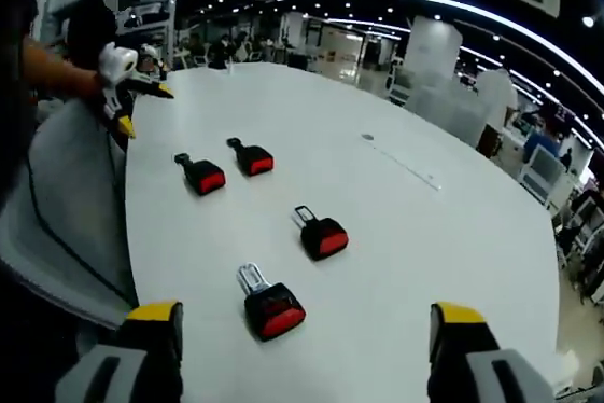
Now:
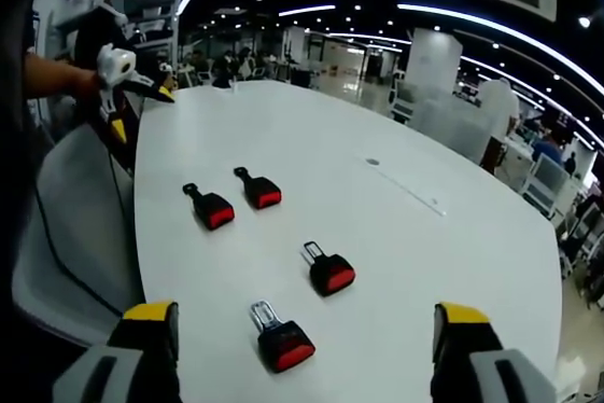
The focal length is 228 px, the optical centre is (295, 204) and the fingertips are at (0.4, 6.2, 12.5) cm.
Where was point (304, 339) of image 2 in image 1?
[293, 303]
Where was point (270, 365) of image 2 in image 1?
[257, 332]
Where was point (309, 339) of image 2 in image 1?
[299, 303]
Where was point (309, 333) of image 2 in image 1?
[299, 297]
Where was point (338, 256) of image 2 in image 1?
[330, 220]
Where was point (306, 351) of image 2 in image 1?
[295, 316]
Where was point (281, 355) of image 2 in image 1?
[269, 320]
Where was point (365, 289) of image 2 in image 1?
[360, 255]
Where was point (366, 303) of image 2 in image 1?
[361, 270]
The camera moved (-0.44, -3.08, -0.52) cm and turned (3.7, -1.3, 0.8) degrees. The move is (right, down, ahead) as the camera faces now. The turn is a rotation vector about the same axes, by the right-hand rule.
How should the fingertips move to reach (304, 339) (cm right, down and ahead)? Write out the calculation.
Match in image 1: (293, 303)
Lens distortion: too large to triangulate
Depth by eye: about 20.7 cm
Right of the camera: about 0.9 cm
Down from the camera: about 14.0 cm
From the fingertips = (right, down, depth) - fingertips = (0.9, 14.0, 20.7) - (0.4, 6.2, 12.5) = (0.5, 7.8, 8.2) cm
Would closing now pinch that exact spot? no
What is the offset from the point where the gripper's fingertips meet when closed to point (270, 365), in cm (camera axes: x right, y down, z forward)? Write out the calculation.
Match in image 1: (257, 332)
Lens distortion: too large to triangulate
Depth by eye: about 19.8 cm
Right of the camera: about -2.7 cm
Down from the camera: about 17.1 cm
From the fingertips = (right, down, depth) - fingertips = (-2.7, 17.1, 19.8) - (0.4, 6.2, 12.5) = (-3.1, 10.9, 7.3) cm
Would closing now pinch that exact spot? no
